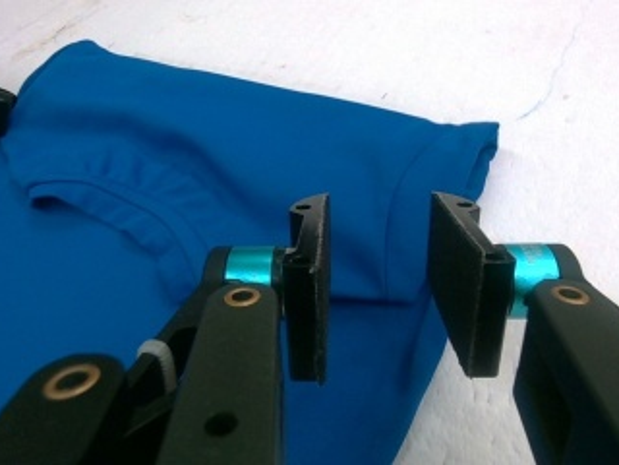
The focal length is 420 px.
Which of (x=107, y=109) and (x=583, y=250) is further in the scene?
(x=107, y=109)

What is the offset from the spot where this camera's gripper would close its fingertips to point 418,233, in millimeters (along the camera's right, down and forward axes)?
(24, -6, 42)

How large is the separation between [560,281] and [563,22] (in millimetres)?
214

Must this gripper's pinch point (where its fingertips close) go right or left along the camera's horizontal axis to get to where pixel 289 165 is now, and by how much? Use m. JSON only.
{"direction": "left", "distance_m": 0.025}

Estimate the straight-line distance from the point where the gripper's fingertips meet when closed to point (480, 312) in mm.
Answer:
37

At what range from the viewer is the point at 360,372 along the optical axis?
13.2 centimetres

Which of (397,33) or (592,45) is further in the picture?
(397,33)

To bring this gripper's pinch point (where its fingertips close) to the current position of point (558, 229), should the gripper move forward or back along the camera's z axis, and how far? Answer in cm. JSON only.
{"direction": "forward", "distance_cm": 3.7}

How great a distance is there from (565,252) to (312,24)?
10.10 inches

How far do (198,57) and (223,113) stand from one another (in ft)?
0.321

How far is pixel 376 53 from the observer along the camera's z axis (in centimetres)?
24.5

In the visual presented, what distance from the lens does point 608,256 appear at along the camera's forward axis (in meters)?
0.138

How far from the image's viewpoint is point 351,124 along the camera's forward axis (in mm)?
192

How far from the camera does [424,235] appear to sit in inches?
5.99

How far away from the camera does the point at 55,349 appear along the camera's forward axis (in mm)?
174

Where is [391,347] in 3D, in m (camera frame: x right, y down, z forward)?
(0.027, 0.037, 0.135)

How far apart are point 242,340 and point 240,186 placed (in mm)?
137

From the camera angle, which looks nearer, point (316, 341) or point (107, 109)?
point (316, 341)

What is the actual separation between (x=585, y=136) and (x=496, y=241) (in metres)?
0.067

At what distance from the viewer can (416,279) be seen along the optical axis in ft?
0.475

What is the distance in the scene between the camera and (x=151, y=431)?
0.058 meters

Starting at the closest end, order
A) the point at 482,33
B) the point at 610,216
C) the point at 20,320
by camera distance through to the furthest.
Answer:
the point at 610,216 < the point at 20,320 < the point at 482,33

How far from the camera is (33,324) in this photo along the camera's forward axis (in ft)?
0.608

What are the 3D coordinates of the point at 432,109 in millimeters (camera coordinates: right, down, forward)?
(61, -61, 204)

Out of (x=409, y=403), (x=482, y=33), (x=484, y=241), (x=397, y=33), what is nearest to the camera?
(x=484, y=241)

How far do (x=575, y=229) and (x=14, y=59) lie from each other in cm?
44.2

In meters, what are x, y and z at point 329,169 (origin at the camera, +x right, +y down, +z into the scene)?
(0.009, -0.027, 0.182)
